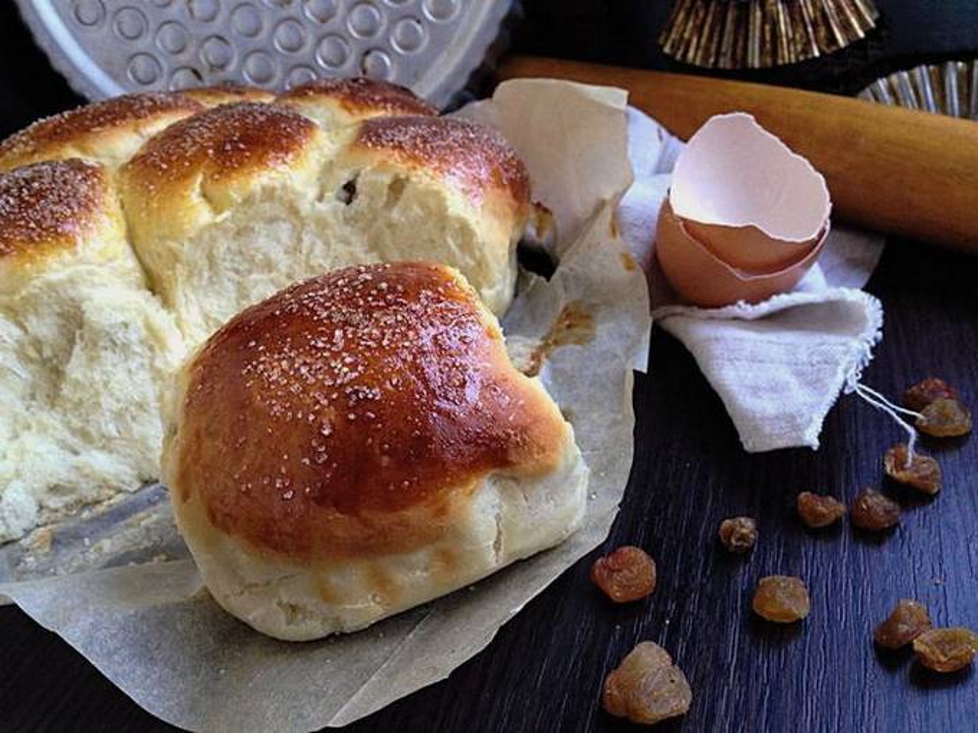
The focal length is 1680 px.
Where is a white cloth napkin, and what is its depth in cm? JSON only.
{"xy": [771, 334], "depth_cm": 43.3}
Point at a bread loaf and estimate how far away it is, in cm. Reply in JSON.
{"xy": [363, 450], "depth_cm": 35.1}
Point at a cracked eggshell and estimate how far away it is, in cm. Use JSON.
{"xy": [715, 270], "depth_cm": 43.4}
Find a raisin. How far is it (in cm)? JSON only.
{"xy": [646, 687], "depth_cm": 34.7}
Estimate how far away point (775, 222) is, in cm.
44.1
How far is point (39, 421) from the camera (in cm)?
41.5
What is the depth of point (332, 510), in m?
0.349
